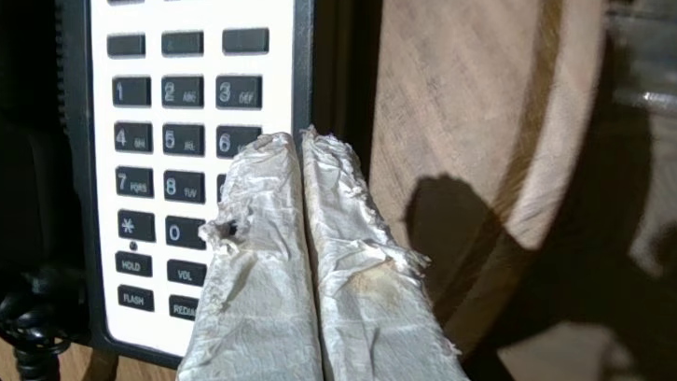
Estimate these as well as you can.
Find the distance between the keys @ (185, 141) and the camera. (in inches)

The depth is 7.4 in.

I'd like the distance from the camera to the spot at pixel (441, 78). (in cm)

About 20.6 cm from the camera.

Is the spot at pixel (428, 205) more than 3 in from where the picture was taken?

yes

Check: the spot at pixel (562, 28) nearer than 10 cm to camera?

no

